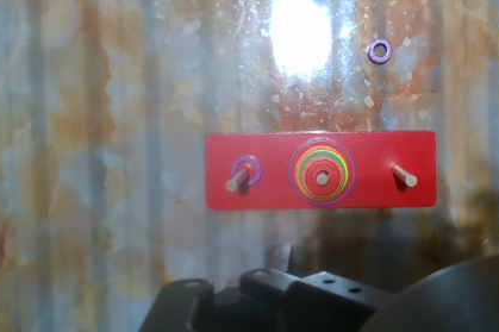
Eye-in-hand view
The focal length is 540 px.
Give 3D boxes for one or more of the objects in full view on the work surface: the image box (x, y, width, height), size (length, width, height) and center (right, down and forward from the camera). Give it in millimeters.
red peg board: [205, 131, 231, 78]; [177, 58, 66]; [52, 6, 394] mm

